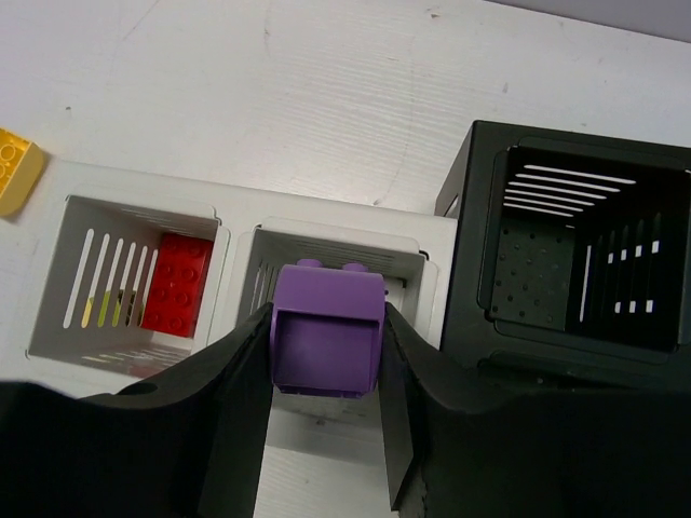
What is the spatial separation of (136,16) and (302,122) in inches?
6.83

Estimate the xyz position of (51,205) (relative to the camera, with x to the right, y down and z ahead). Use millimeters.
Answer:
(-137, -28, 195)

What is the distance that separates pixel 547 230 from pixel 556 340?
0.429 ft

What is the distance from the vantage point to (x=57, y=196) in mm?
195

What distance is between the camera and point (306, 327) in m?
0.129

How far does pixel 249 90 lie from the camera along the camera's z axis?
33.4 centimetres

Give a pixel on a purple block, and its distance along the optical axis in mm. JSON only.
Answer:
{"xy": [326, 343], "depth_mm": 128}

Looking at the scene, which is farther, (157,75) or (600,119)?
(157,75)

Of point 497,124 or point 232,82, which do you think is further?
point 232,82

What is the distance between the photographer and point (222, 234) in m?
0.186

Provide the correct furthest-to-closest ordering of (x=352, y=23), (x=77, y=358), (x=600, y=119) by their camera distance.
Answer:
(x=352, y=23) → (x=600, y=119) → (x=77, y=358)

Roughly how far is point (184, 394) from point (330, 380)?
0.203 feet

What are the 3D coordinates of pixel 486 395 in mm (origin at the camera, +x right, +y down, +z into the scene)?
(24, 22, 72)

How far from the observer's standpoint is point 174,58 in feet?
1.124

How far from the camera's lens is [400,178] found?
12.46 inches

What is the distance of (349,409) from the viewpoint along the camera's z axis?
0.177 metres

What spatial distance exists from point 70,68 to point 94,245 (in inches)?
9.00

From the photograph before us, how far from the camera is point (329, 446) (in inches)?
6.75
